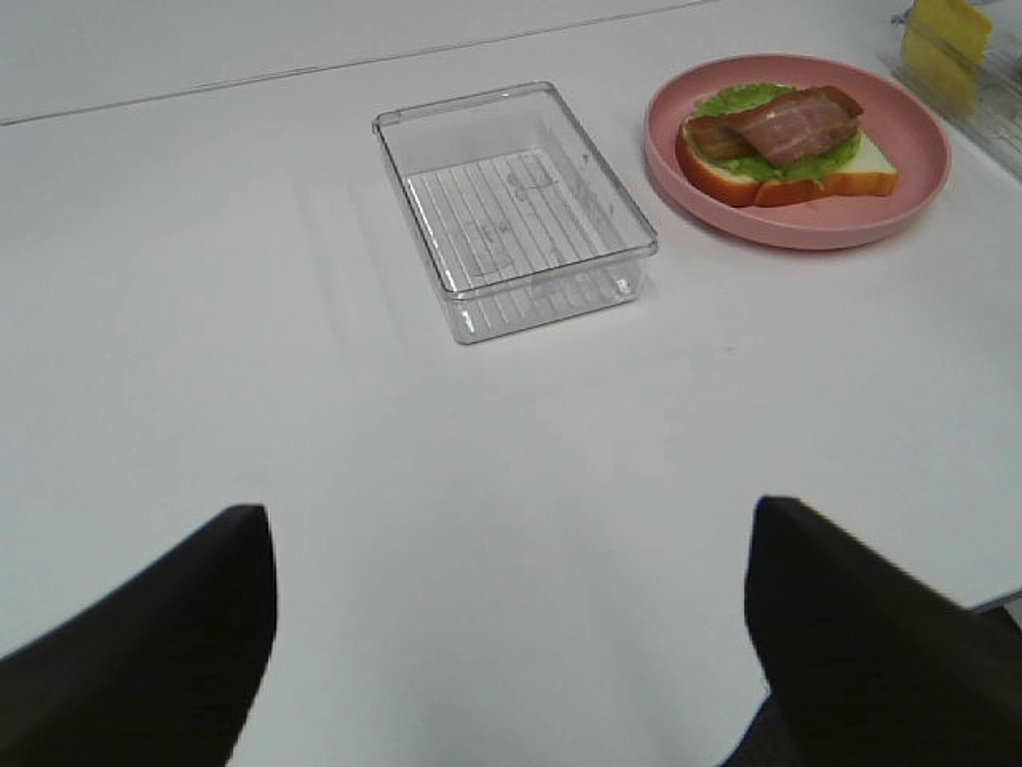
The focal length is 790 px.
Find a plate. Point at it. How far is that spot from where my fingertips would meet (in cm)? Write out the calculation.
Where the fingertips would meet: at (507, 555), depth ≈ 12.1 cm
Plate: at (896, 119), depth ≈ 58.8 cm
Ahead = object depth - fingertip depth = 58.8 - 12.1 = 46.7 cm
Right of the fingertips ≈ 28.7 cm
Down from the fingertips ≈ -20.2 cm
Straight-line distance = √(ahead² + right² + down²) = √(46.7² + 28.7² + (-20.2)²) = 58.4 cm
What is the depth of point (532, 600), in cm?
37.1
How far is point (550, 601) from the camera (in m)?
0.371
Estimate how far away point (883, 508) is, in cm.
40.1
